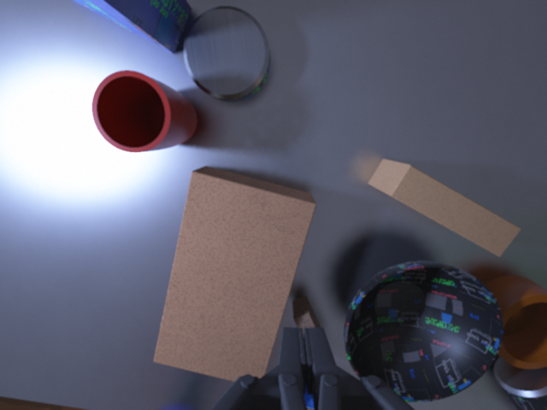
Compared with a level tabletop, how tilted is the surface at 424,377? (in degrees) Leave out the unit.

62

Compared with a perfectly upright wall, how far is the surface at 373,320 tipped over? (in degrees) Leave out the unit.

54

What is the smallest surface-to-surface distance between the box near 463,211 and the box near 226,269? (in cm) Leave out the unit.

7

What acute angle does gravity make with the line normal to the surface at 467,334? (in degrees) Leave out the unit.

54

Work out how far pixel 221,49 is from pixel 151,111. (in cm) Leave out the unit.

11

